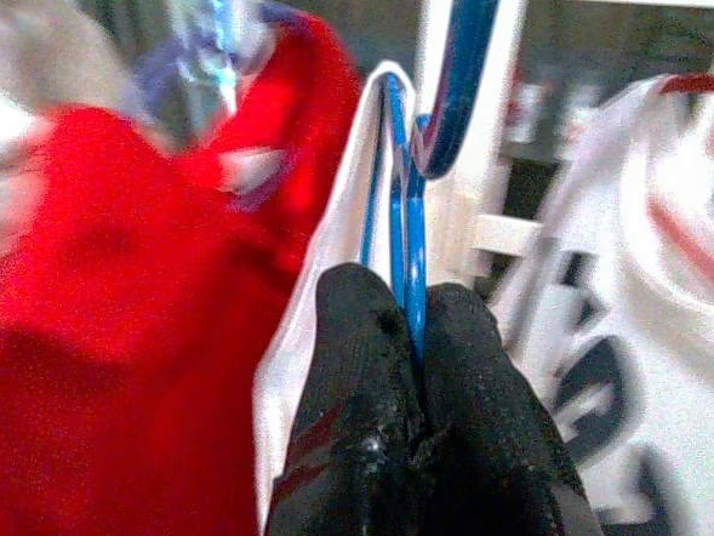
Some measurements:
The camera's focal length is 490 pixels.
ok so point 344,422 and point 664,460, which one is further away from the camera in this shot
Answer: point 664,460
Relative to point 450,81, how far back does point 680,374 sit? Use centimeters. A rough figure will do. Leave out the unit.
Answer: 17
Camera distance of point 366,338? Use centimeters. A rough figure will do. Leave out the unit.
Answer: 7
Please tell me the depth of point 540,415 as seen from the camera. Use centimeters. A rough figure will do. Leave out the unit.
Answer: 6
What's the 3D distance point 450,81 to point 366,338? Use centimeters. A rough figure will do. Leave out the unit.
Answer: 4
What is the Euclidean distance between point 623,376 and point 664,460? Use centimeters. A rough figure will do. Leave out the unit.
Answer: 4
